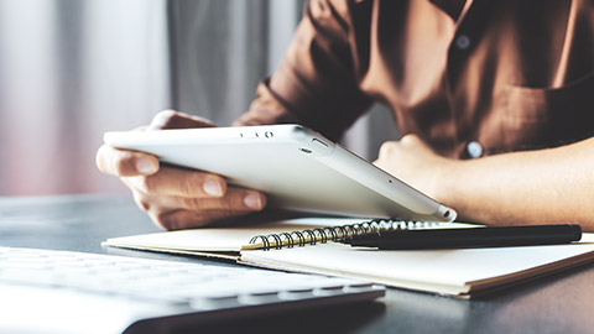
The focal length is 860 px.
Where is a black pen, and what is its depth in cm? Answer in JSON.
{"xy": [469, 236], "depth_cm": 48.2}
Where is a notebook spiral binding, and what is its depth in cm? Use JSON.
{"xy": [334, 234], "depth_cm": 50.4}
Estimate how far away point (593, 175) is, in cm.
61.4
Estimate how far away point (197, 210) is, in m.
0.634
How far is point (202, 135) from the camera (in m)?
0.502
